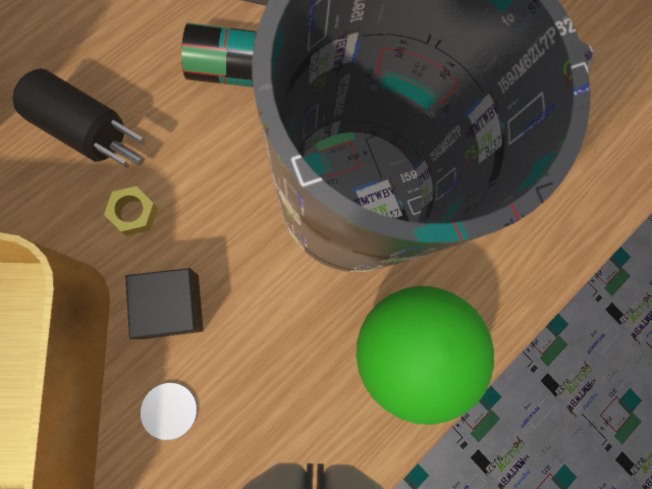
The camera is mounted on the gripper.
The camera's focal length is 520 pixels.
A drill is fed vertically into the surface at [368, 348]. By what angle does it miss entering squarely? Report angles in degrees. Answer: 67 deg.
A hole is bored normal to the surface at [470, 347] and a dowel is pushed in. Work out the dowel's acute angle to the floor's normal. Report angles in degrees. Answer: 23 deg.
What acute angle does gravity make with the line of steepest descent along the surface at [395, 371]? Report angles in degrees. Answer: 51 deg.
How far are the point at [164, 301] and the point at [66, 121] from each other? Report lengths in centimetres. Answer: 8.8 cm.
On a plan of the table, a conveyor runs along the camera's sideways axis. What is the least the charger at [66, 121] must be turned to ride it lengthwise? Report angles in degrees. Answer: 31 deg.
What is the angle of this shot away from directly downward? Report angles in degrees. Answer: 12 deg.
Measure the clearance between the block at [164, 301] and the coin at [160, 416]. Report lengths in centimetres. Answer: 2.0 cm.
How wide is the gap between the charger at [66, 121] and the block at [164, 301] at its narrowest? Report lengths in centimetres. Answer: 4.9 cm.
